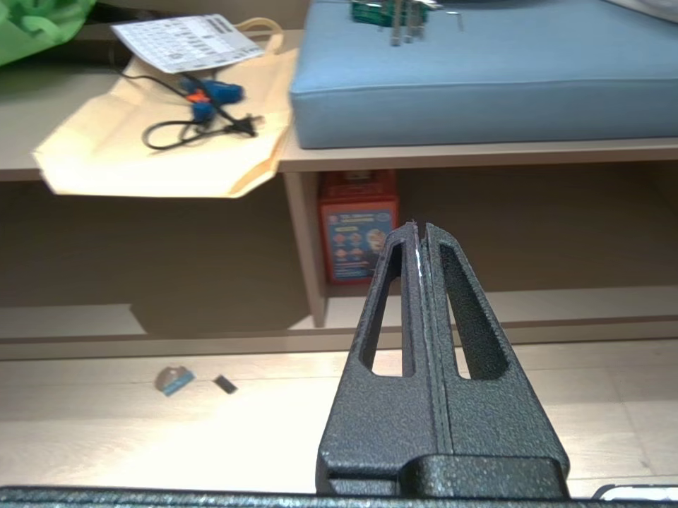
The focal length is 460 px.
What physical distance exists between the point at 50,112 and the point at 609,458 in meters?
1.020

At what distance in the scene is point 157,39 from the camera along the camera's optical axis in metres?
0.789

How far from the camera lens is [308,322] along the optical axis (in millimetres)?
842

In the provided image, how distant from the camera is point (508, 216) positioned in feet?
3.272

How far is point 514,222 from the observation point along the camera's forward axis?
98.1 centimetres

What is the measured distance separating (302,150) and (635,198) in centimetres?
83.4

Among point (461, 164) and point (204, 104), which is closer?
point (461, 164)

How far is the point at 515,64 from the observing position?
547 mm

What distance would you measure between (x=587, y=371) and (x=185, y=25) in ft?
3.141

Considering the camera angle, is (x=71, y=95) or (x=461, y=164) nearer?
(x=461, y=164)

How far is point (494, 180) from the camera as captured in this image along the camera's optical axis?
1.090 m

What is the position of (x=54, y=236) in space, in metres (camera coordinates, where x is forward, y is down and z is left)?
(1.068, -0.038, 0.624)

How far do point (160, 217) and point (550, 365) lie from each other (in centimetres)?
89.0

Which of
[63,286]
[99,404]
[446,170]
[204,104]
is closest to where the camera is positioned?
[204,104]

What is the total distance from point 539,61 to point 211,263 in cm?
70.9

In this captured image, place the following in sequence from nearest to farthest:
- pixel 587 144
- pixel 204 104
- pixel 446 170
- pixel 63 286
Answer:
1. pixel 587 144
2. pixel 204 104
3. pixel 63 286
4. pixel 446 170

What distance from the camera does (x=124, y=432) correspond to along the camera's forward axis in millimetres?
800

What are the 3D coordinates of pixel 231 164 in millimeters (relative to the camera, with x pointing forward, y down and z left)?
(574, -110, 129)

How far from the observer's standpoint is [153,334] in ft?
2.843

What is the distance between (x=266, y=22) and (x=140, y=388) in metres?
0.729

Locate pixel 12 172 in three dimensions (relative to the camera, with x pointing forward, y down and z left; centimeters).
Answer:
(62.3, -10.4, 41.6)

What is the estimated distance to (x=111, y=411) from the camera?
2.720ft

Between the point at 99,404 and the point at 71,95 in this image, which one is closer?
the point at 71,95
